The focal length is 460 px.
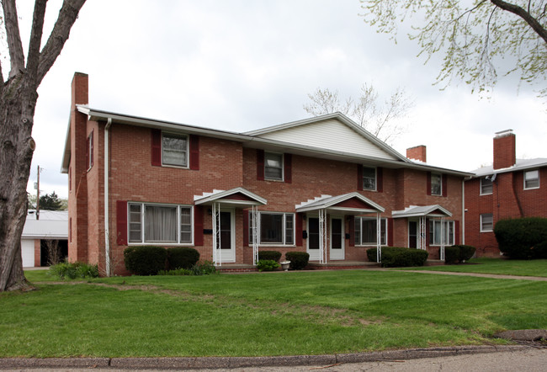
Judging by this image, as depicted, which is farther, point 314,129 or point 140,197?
point 314,129

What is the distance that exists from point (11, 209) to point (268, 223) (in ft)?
35.6

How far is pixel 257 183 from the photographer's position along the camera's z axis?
19609mm

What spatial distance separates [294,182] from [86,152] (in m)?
8.88

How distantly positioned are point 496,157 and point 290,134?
56.8ft

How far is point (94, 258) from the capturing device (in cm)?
1605

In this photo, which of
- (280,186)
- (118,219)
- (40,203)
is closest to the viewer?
(118,219)

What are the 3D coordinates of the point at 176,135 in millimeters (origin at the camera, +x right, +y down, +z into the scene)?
(-3655, -1915, 17141)

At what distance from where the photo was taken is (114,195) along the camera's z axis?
15.6 m

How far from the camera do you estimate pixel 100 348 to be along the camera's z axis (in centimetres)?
591

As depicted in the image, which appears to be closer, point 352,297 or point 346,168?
point 352,297

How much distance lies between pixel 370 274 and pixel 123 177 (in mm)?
9091

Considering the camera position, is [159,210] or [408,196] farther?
[408,196]

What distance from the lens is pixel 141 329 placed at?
695 cm

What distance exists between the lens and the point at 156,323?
7.36 metres

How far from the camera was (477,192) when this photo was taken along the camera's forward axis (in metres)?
31.7

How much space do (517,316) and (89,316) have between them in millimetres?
7507

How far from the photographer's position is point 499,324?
7.63m

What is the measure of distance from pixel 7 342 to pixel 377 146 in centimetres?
1969

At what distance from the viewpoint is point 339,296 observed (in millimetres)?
9961

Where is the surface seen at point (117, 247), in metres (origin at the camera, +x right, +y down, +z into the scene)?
(-5.31, 2.11, 15.52)

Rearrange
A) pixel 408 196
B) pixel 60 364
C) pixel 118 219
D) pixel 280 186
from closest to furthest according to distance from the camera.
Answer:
pixel 60 364, pixel 118 219, pixel 280 186, pixel 408 196

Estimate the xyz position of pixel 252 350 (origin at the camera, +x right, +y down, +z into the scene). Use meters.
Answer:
(-0.27, 2.14, 5.94)
